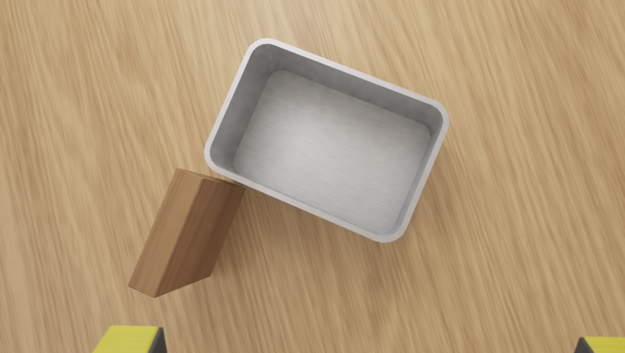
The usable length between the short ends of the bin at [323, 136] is 15.6 centimetres.
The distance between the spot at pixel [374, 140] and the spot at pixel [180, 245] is 18.9 centimetres.
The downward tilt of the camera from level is 82°.
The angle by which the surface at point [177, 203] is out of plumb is 90°.
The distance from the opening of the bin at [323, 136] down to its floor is 6.4 centimetres.
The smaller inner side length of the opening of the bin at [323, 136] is 10.4 centimetres.
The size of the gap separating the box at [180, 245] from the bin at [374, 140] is 0.5 centimetres.
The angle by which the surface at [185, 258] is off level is 90°.
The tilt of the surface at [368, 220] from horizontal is 0°.
